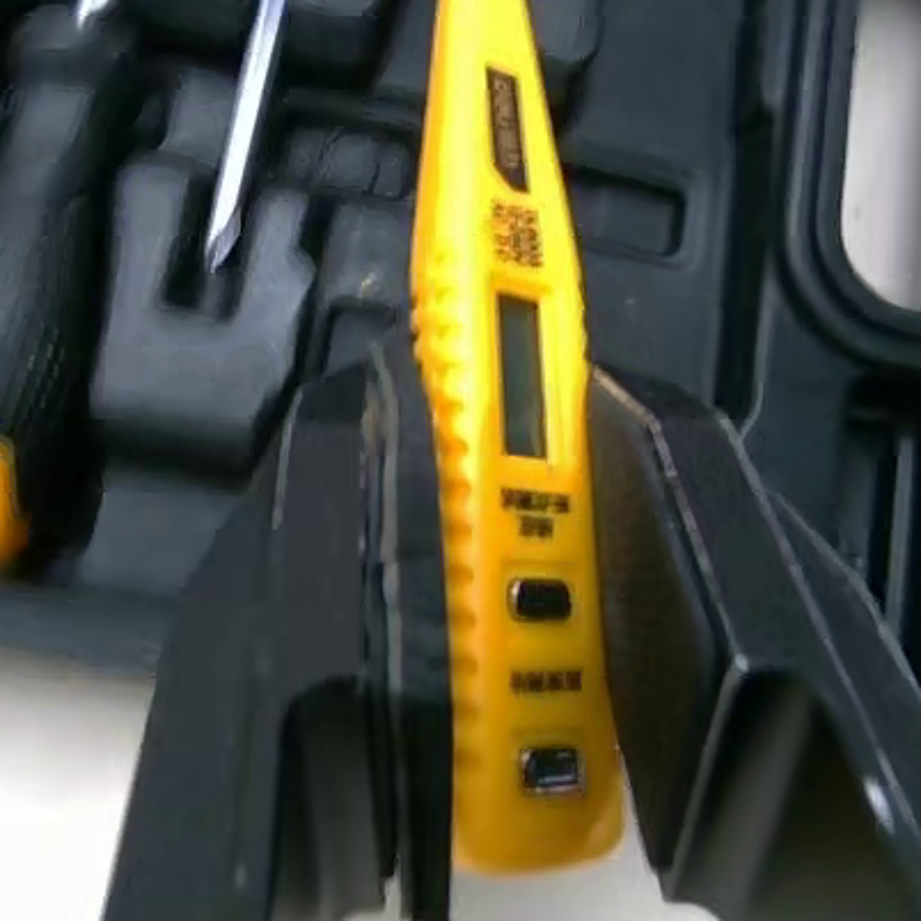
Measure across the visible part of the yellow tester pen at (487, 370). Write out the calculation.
Actual span ≈ 1.6 cm
Edges: (422, 376), (586, 363)
Span in pixels = √((586 − 422)² + (376 − 363)²) = 165 px
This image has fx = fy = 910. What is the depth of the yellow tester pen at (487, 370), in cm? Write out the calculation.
Depth = focal length × actual span / span in pixels = 910 × 1.6 / 165 = 8.8 cm
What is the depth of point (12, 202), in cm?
13.4
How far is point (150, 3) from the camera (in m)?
0.146
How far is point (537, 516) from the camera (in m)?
0.079
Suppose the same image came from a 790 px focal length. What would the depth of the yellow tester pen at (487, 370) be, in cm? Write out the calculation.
Depth = focal length × actual span / span in pixels = 790 × 1.6 / 165 = 7.7 cm
